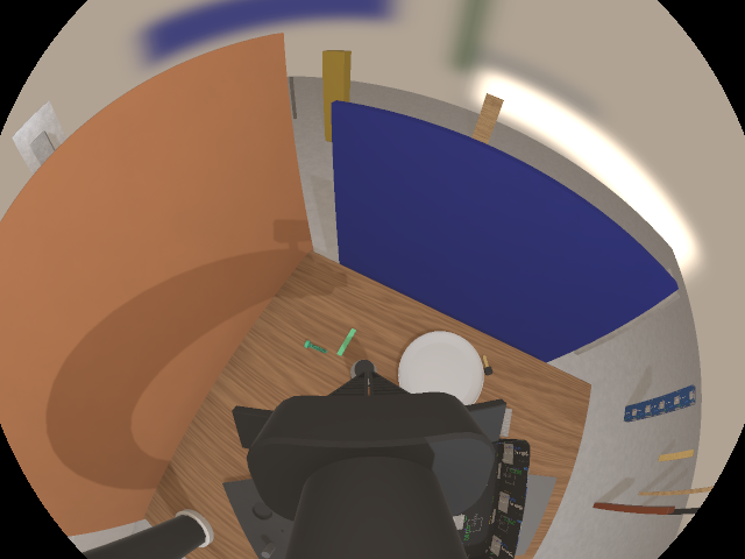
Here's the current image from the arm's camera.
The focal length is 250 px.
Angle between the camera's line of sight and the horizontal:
59°
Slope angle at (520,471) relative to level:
90°
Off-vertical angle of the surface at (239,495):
90°
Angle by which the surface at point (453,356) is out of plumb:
90°
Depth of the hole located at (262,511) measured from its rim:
11 millimetres
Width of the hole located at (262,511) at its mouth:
40 millimetres
